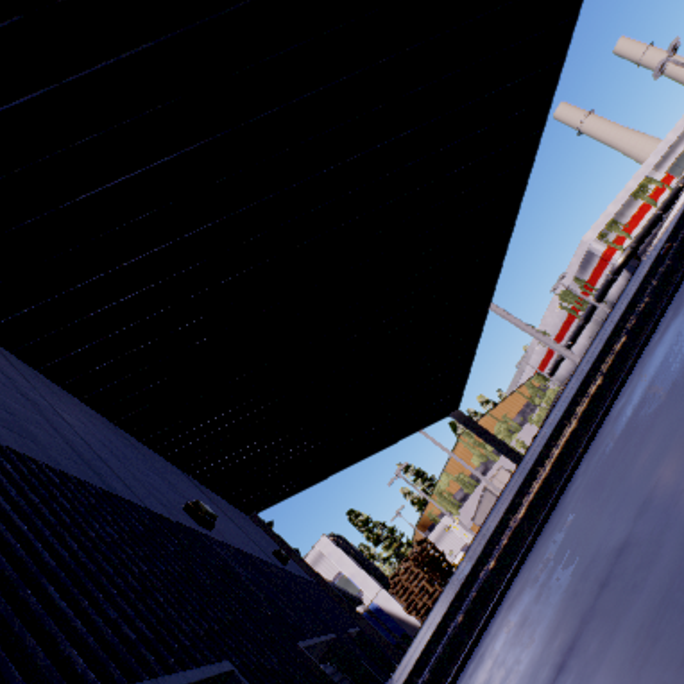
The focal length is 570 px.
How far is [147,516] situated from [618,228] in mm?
64727

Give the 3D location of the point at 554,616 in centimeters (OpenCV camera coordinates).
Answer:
(53, 70, 149)

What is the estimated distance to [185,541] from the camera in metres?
4.60

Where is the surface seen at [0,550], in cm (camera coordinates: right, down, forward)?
(-111, 68, 180)

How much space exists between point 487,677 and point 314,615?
6.45 m

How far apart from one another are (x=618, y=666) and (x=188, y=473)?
10.6m

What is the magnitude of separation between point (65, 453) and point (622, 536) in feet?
11.6

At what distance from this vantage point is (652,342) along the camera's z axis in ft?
8.94

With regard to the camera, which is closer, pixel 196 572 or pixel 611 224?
pixel 196 572

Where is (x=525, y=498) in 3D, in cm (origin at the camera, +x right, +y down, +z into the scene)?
(152, 131, 490)

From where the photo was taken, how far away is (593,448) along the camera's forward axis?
2.53 metres

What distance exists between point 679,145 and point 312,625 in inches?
2856

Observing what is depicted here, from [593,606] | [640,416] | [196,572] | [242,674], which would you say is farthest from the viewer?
[196,572]

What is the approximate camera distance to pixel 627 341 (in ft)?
17.6

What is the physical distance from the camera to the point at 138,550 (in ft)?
10.5

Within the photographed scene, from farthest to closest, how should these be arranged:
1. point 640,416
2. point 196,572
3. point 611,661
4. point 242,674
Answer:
1. point 196,572
2. point 242,674
3. point 640,416
4. point 611,661

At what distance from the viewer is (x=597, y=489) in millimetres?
1930

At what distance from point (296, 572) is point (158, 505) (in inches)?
302

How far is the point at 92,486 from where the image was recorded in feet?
11.9

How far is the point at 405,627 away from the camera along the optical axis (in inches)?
1410

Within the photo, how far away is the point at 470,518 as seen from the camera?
215 ft

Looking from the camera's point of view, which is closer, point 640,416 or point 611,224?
point 640,416

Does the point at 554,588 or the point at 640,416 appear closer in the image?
the point at 554,588
